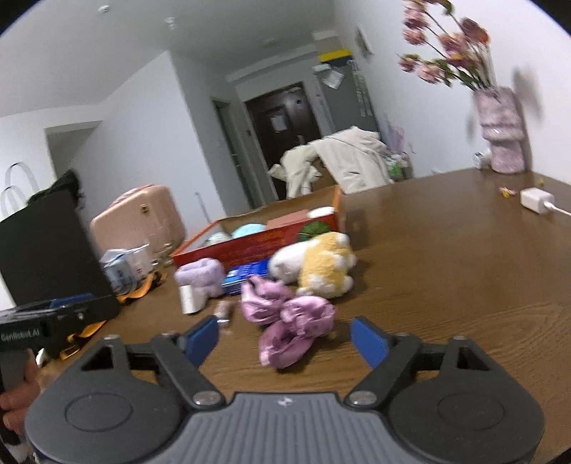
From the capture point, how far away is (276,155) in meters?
4.744

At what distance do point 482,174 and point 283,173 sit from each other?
1.000 meters

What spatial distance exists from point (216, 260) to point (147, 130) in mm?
3194

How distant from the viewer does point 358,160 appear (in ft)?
3.876

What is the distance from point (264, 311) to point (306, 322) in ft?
0.171

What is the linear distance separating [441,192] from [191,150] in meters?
2.882

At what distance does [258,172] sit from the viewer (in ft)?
15.012

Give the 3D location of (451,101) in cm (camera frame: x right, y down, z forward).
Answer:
(71.4, -68.0, 83.7)

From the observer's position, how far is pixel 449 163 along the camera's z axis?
44.32 inches

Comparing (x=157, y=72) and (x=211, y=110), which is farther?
(x=211, y=110)

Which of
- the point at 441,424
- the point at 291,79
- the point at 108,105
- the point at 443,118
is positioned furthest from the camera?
the point at 291,79

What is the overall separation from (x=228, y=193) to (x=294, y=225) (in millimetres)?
3034

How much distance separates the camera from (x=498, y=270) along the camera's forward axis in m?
0.236

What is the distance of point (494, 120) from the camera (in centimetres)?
46.1

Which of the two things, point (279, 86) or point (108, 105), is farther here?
point (279, 86)

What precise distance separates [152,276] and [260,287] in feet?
1.412

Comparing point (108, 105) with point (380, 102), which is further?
point (108, 105)

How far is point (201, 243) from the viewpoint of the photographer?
1.962ft

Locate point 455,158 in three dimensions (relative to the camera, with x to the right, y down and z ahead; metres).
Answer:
(0.821, -0.486, 1.038)

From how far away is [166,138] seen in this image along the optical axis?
2.716m

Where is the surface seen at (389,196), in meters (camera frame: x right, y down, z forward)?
(0.263, -0.158, 0.629)

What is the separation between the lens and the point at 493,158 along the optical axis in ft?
1.776

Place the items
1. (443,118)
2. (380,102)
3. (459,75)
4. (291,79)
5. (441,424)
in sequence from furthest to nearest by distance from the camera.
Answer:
(291,79) > (380,102) > (443,118) > (459,75) > (441,424)
